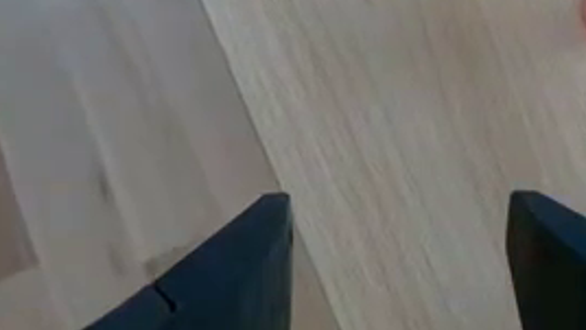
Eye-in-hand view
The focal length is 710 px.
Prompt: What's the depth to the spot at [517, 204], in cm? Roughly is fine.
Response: about 10 centimeters

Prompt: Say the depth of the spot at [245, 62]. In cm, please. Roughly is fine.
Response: about 22 centimeters

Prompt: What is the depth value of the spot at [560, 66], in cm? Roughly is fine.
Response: about 22 centimeters

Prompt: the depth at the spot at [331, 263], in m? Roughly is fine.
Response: about 0.21 meters

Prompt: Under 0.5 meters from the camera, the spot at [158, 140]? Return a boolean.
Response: true

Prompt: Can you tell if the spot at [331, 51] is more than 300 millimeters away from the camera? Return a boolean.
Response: false

